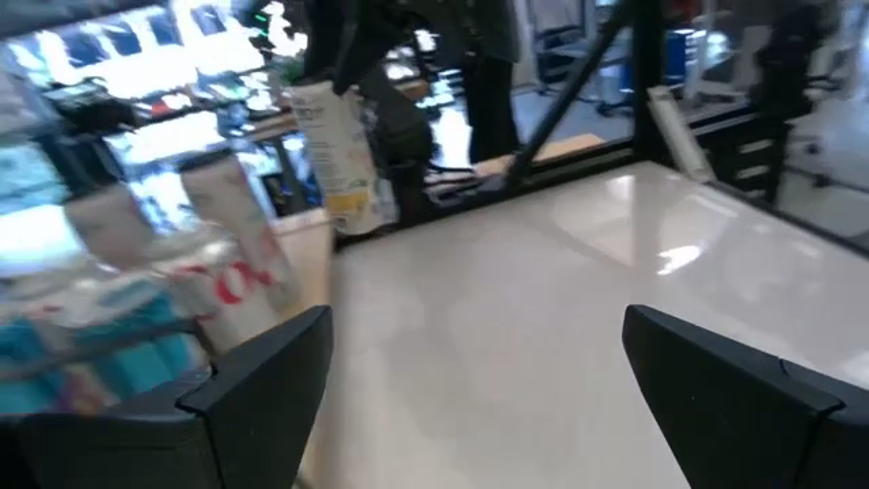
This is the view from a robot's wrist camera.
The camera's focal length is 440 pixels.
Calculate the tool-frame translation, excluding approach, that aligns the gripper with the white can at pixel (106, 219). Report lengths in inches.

left 11.5; down 1.8

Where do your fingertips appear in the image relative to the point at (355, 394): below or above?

above

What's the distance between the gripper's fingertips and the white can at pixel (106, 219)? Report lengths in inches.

15.4

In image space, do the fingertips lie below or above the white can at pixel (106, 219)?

below

